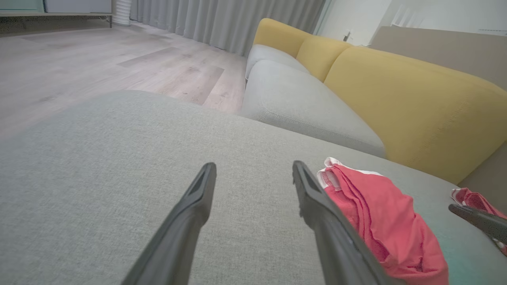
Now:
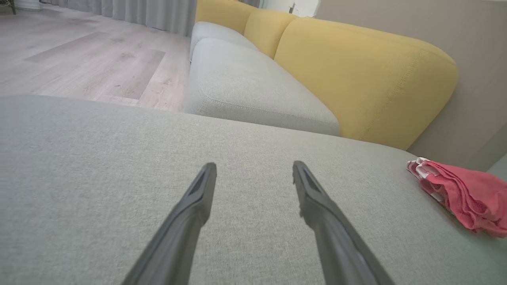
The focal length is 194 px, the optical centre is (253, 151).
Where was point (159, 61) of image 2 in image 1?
[218, 76]
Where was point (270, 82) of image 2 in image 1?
[321, 103]
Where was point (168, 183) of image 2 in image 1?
[251, 163]
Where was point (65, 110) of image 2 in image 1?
[176, 105]
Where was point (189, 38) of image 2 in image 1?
[245, 59]
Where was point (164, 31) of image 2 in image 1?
[224, 50]
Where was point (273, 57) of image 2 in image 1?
[323, 81]
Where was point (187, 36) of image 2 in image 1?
[244, 56]
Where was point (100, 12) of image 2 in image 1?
[173, 30]
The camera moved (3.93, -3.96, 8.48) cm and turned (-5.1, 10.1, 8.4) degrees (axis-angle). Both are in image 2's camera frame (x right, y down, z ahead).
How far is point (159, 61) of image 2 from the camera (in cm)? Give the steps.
Same point in image 1: (218, 76)
Lens distortion: small
Without the rotation = (218, 76) rotated by (5.1, -10.1, -8.4) degrees = (166, 60)
Disparity in x = 166 - 159 = 7 px, too small to triangulate
Depth by eye: about 173.9 cm
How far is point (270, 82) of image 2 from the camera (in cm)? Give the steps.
Same point in image 1: (321, 103)
Lens distortion: small
Without the rotation = (321, 103) rotated by (5.1, -10.1, -8.4) degrees = (277, 80)
Disparity in x = 277 - 270 = 7 px, too small to triangulate
Depth by eye: about 76.8 cm
